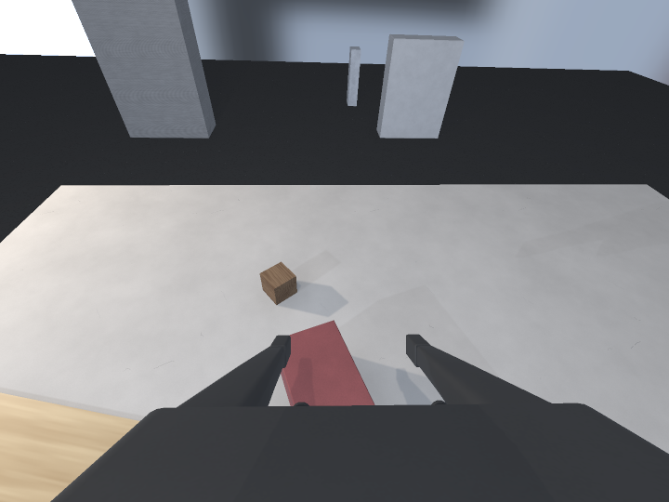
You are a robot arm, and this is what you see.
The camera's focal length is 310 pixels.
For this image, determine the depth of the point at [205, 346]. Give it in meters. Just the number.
0.28
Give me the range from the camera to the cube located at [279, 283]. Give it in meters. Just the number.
0.30
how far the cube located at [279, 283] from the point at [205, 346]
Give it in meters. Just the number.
0.09
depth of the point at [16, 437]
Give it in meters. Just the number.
0.22
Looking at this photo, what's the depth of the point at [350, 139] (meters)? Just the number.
2.29
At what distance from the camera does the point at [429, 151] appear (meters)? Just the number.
2.21
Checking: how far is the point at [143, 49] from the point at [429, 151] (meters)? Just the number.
1.92
